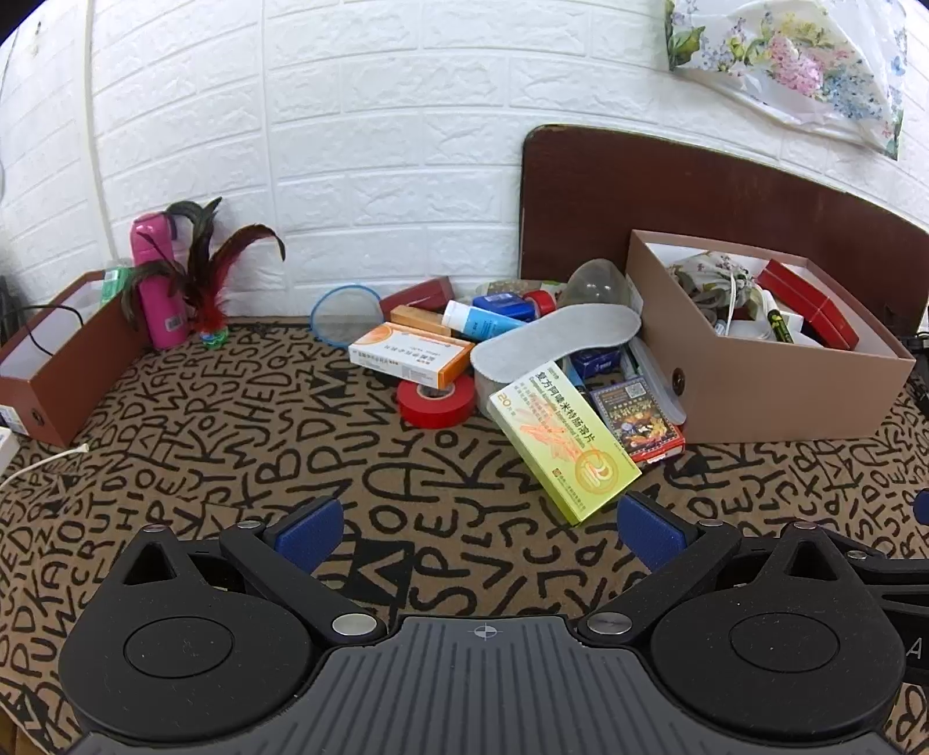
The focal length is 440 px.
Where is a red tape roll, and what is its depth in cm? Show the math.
Position in the image: (436, 401)
Edges: (398, 407), (475, 399)
Apparent size = √((475 - 398)² + (407 - 399)²) = 77 px
True size ≈ 7.0 cm
Depth = focal length · true size / apparent size = 440 · 7.0 / 77 = 40.0 cm
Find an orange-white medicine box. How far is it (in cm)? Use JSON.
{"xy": [410, 355], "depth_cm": 41.8}
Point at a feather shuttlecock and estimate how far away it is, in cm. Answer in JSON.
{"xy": [212, 291], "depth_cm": 47.1}
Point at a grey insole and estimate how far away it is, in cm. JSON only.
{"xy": [558, 340], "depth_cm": 41.8}
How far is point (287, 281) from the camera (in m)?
0.555
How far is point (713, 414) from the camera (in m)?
0.349
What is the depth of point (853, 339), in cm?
39.6
